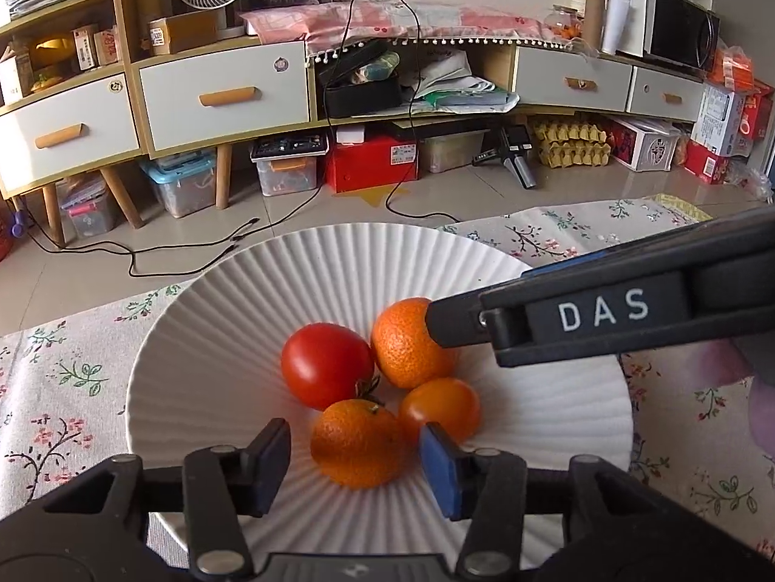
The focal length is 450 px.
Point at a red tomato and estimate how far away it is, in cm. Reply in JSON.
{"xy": [326, 362], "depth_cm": 18.7}
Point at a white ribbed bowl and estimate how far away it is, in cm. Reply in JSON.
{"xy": [205, 381], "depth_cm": 18.7}
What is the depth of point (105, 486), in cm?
8.3
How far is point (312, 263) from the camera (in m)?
0.243
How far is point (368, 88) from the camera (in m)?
0.921
